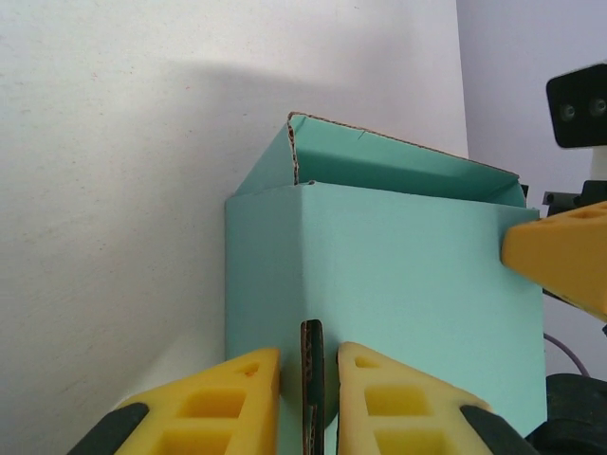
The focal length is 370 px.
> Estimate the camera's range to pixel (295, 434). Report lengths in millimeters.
It's roughly 88 millimeters from the lens.
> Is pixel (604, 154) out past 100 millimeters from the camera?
Yes.
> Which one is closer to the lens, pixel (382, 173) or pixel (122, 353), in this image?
Pixel (122, 353) is closest.
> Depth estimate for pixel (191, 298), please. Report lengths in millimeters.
I'd say 108 millimeters.
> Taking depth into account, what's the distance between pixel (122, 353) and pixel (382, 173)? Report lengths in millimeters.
Just about 115 millimeters.
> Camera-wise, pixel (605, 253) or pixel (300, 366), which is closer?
Pixel (300, 366) is closer to the camera.
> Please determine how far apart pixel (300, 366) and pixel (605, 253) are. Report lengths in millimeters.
About 127 millimeters apart.
